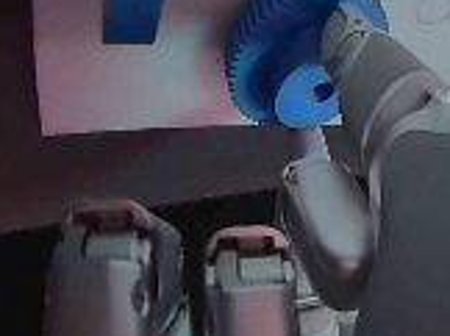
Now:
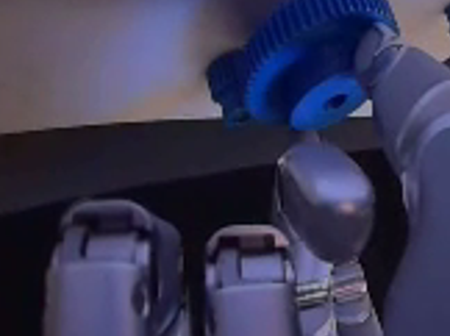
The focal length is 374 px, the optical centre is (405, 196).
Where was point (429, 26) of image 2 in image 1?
out of view
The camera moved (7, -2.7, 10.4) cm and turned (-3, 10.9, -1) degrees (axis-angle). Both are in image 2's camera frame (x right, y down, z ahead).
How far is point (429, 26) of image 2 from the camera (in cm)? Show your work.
Match in image 1: out of view, so can't triangulate
Depth by eye ≈ 20.1 cm
